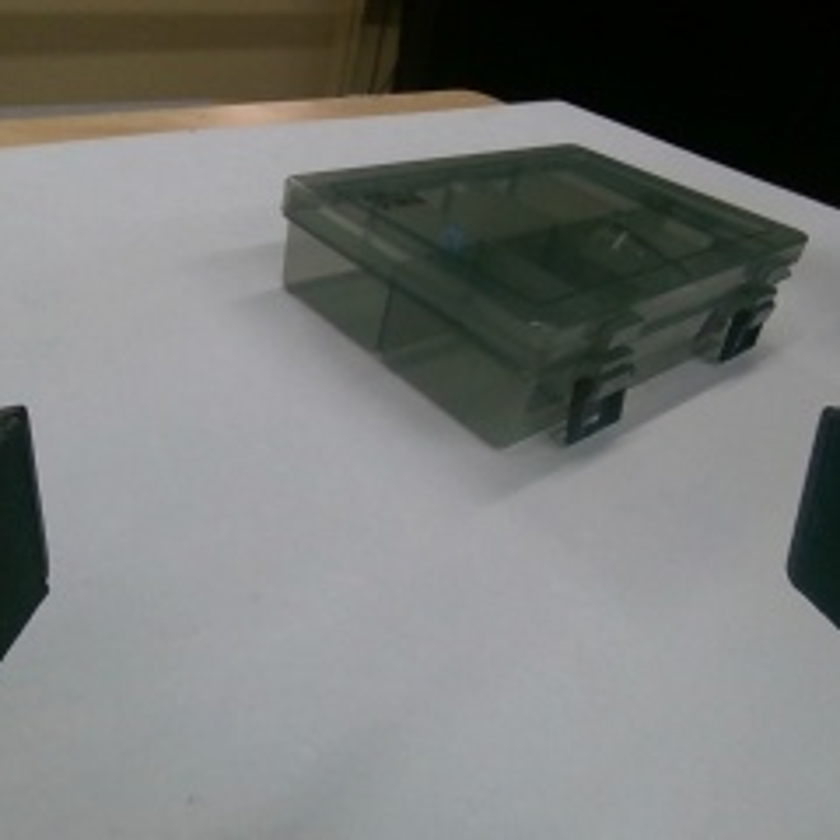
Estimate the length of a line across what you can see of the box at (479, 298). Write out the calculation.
Physical span ~ 19.9 cm
Endpoints: (314, 307), (775, 284)
Apparent span = sqrt((775 - 314)**2 + (307 - 284)**2) = 462 px
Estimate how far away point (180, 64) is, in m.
1.638
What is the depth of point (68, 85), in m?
1.524
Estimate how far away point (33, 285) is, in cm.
29.3
